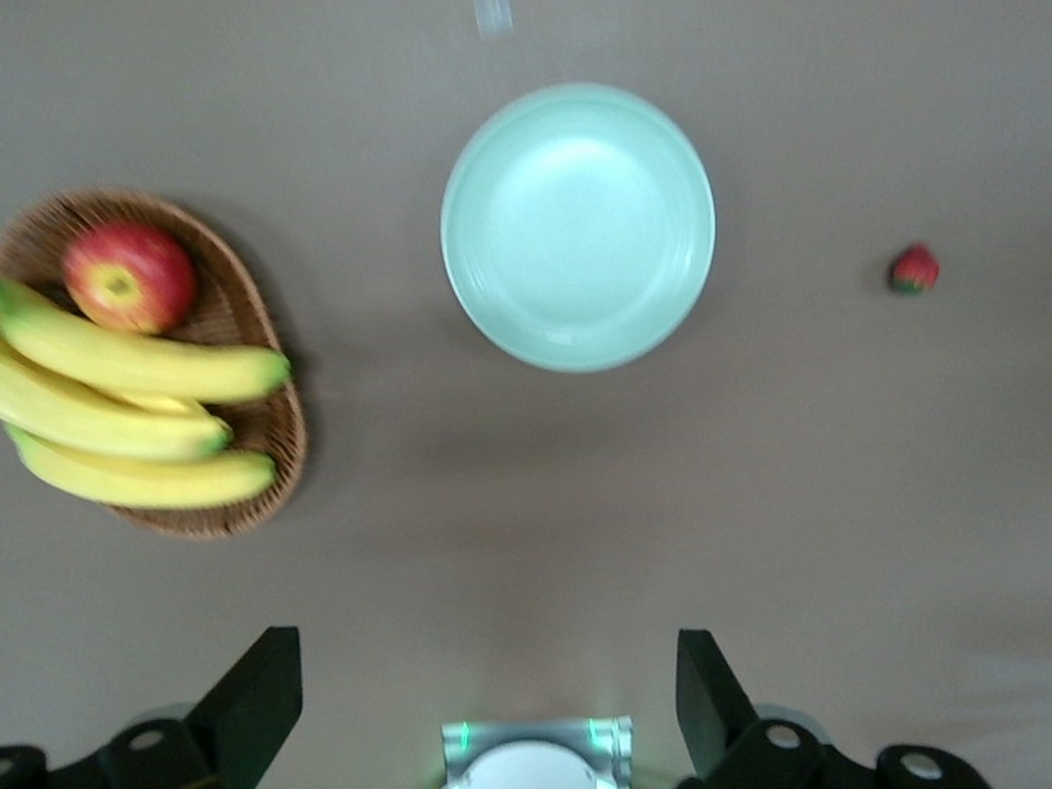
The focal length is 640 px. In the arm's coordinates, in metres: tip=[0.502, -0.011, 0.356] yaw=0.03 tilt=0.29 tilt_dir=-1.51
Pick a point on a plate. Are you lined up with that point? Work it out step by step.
Plate: pixel (579, 214)
Spot straight below the gripper: (512, 312)
Offset right in the picture ~ 0.051 m
Offset up in the picture ~ 0.071 m
Picture right, in the arm's axes = (cos(yaw), sin(yaw)) = (cos(0.03), sin(0.03)) = (1.000, 0.030)
Picture up, in the arm's axes = (-sin(yaw), cos(yaw)) = (-0.030, 1.000)
Move = offset right * picture right + offset up * picture up = 0.051 * (1.000, 0.030) + 0.071 * (-0.030, 1.000) = (0.049, 0.073) m
Goal = tip + move = (0.502, -0.011) + (0.049, 0.073) = (0.551, 0.062) m
Length of the move = sqrt(0.049**2 + 0.073**2) = 0.088 m
Lined up (within 0.02 m)? 0.088 >= 0.02, so no
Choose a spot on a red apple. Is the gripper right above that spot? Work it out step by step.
Red apple: pixel (129, 278)
Spot straight below the gripper: (512, 312)
Offset right in the picture ~ -0.253 m
Offset up in the picture ~ 0.043 m
Picture right, in the arm's axes = (cos(yaw), sin(yaw)) = (cos(0.03), sin(0.03)) = (1.000, 0.030)
Picture up, in the arm's axes = (-sin(yaw), cos(yaw)) = (-0.030, 1.000)
Move = offset right * picture right + offset up * picture up = -0.253 * (1.000, 0.030) + 0.043 * (-0.030, 1.000) = (-0.254, 0.035) m
Goal = tip + move = (0.502, -0.011) + (-0.254, 0.035) = (0.248, 0.024) m
Length of the move = sqrt((-0.254)**2 + 0.035**2) = 0.256 m
Lined up (within 0.02 m)? 0.256 >= 0.02, so no
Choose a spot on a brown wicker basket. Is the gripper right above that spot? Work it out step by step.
Brown wicker basket: pixel (227, 316)
Spot straight below the gripper: (512, 312)
Offset right in the picture ~ -0.221 m
Offset up in the picture ~ 0.002 m
Picture right, in the arm's axes = (cos(yaw), sin(yaw)) = (cos(0.03), sin(0.03)) = (1.000, 0.030)
Picture up, in the arm's axes = (-sin(yaw), cos(yaw)) = (-0.030, 1.000)
Move = offset right * picture right + offset up * picture up = -0.221 * (1.000, 0.030) + 0.002 * (-0.030, 1.000) = (-0.221, -0.005) m
Goal = tip + move = (0.502, -0.011) + (-0.221, -0.005) = (0.281, -0.016) m
Length of the move = sqrt((-0.221)**2 + (-0.005)**2) = 0.221 m
Lined up (within 0.02 m)? 0.221 >= 0.02, so no
